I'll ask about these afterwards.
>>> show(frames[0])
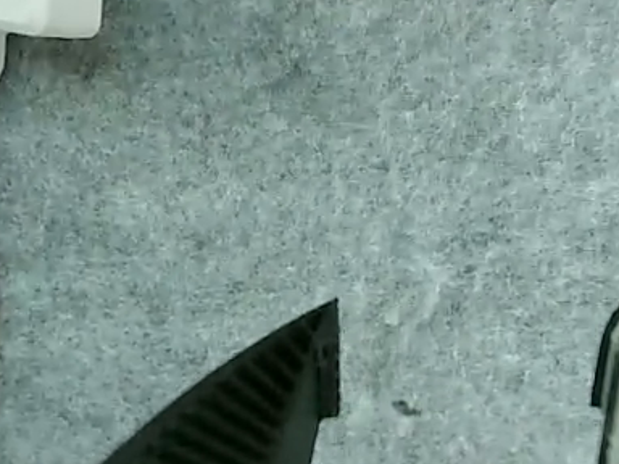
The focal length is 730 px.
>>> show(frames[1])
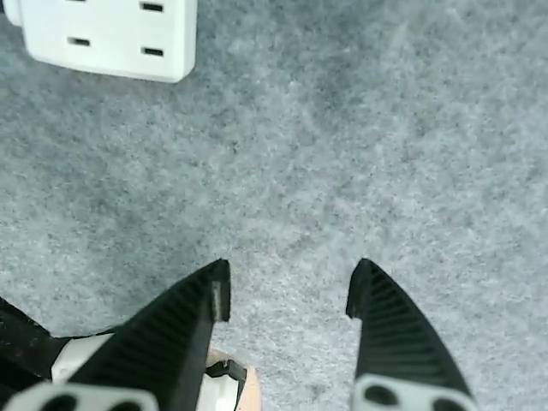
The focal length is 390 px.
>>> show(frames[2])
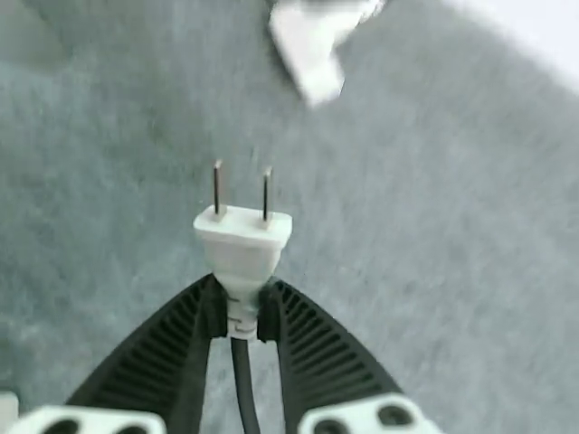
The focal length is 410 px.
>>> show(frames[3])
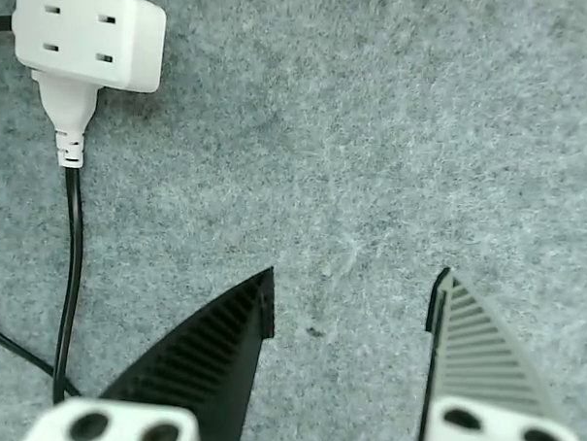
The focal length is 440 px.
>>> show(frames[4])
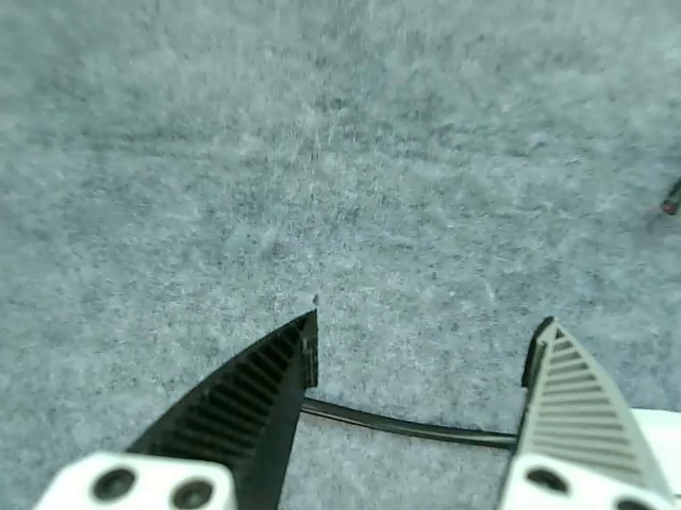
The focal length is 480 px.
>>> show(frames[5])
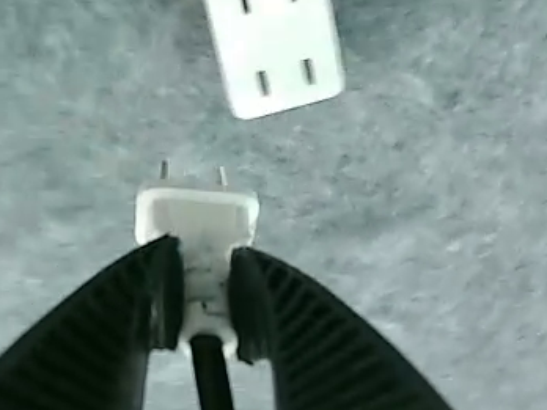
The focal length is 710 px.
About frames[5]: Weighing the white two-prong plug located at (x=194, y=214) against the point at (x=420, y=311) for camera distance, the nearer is the white two-prong plug located at (x=194, y=214).
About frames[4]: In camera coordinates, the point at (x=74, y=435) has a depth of 17.8 cm.
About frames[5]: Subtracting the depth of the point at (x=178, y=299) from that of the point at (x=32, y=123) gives 7.7 cm.
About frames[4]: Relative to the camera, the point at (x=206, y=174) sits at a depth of 16.6 cm.
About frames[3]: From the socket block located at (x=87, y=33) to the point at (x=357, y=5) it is 9.1 cm.
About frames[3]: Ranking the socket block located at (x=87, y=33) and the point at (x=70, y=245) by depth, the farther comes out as the point at (x=70, y=245).
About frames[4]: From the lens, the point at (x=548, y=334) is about 11.4 cm away.
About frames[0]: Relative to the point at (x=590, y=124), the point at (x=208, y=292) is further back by 2.6 cm.
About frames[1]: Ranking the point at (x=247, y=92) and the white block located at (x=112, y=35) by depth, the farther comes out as the point at (x=247, y=92).
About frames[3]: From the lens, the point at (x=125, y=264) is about 19.0 cm away.
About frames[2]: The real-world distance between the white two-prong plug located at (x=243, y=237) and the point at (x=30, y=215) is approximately 13.6 cm.
